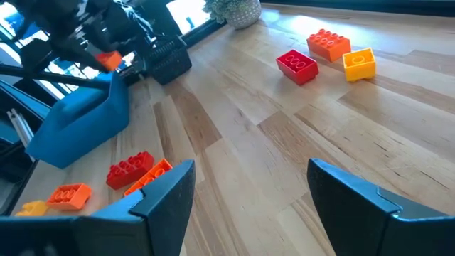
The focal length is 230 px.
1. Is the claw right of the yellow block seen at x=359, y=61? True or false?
False
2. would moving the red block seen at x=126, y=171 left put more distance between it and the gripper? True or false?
True
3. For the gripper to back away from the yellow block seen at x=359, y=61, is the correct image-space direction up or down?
Down
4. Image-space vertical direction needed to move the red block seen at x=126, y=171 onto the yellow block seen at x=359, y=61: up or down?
Up
